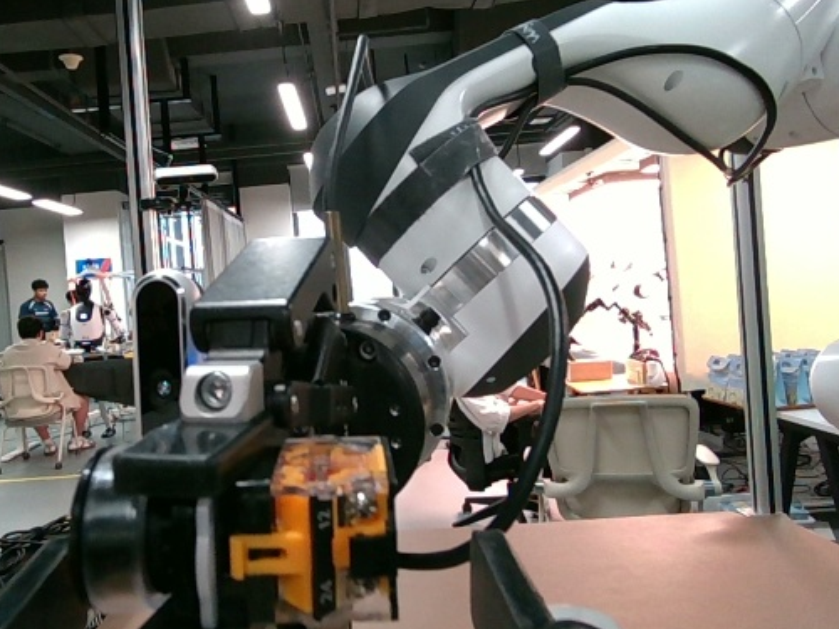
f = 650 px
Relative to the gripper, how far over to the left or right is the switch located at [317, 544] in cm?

right 0.9 cm

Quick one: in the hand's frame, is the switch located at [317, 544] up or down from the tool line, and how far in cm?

up 1.7 cm

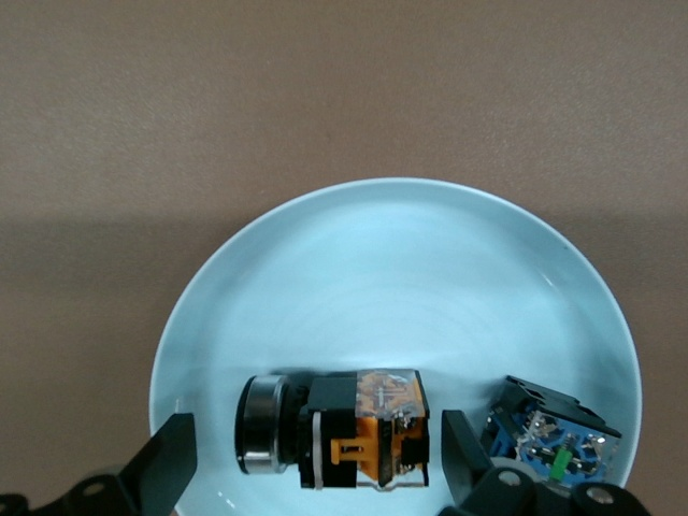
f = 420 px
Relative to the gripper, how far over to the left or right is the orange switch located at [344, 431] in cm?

right 0.9 cm

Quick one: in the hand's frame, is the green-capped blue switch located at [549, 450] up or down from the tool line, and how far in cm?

down 0.3 cm

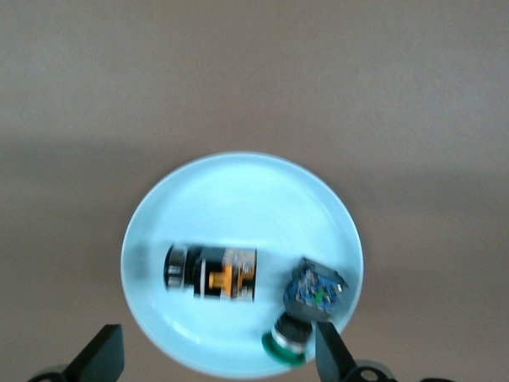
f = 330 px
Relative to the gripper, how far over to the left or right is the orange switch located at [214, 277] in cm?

left 0.9 cm

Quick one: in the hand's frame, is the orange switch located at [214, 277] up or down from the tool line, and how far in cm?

up 0.6 cm

